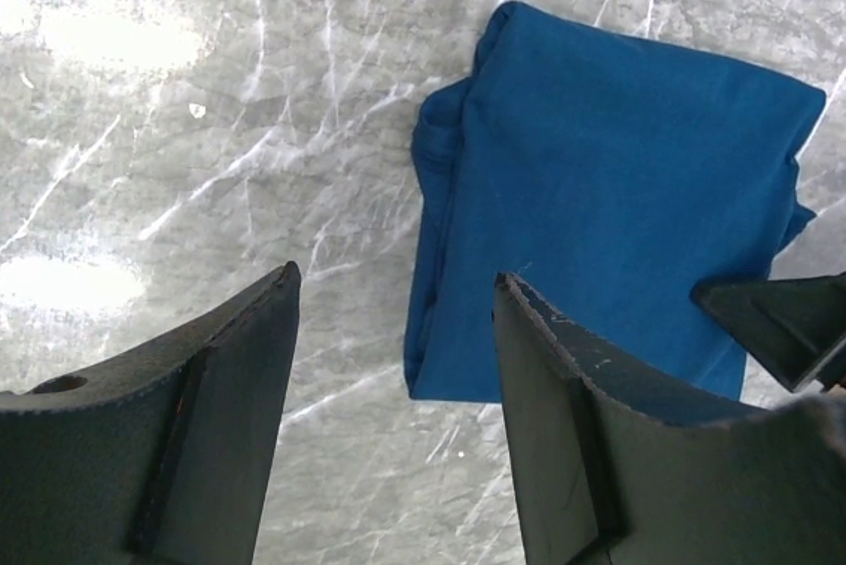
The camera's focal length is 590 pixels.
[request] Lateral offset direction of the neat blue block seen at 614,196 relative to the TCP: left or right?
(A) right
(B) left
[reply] (A) right
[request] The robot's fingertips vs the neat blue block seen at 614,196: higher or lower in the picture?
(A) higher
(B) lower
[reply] (B) lower
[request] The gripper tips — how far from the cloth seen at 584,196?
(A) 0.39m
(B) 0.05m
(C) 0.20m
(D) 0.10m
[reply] (C) 0.20m
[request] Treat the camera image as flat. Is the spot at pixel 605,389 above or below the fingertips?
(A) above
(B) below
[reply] (B) below
